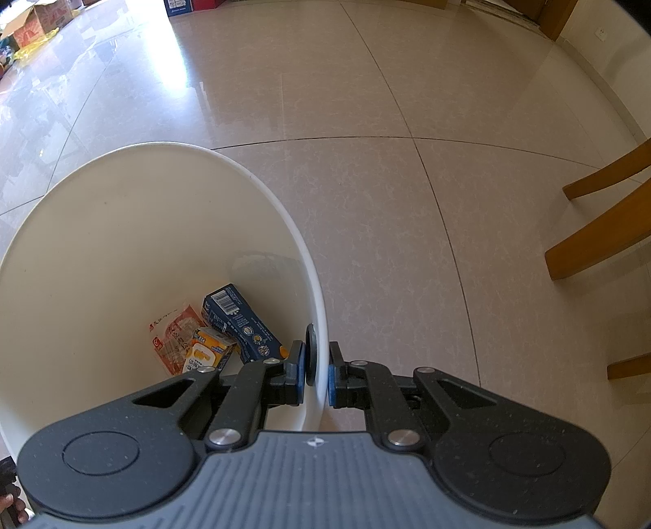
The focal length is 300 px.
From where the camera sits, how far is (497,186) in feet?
1.680

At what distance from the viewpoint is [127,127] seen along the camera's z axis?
49.5cm

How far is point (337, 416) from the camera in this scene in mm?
331

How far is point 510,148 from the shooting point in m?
0.556

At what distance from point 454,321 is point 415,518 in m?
0.426

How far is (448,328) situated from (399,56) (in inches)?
27.84

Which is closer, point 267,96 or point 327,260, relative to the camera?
point 327,260

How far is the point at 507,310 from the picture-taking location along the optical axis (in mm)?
437

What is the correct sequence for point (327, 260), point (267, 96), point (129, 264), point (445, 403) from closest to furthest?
point (445, 403) → point (129, 264) → point (327, 260) → point (267, 96)

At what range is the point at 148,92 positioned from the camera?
53.1 cm

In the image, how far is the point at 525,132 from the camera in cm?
58.7

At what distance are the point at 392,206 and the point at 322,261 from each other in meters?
0.152

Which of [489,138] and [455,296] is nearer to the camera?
[455,296]

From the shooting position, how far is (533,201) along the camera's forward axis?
20.25 inches

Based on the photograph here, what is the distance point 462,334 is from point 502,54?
1.085 meters

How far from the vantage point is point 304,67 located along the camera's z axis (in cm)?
57.4

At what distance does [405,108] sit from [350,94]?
12.1cm

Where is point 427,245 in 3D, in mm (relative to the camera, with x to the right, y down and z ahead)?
(160, -63, 457)

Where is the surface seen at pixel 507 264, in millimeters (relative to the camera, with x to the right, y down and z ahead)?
(316, -37, 461)

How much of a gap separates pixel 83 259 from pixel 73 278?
0.017 meters

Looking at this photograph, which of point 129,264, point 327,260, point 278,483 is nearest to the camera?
point 278,483

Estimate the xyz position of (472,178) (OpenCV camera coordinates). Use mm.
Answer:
(284, -207, 511)
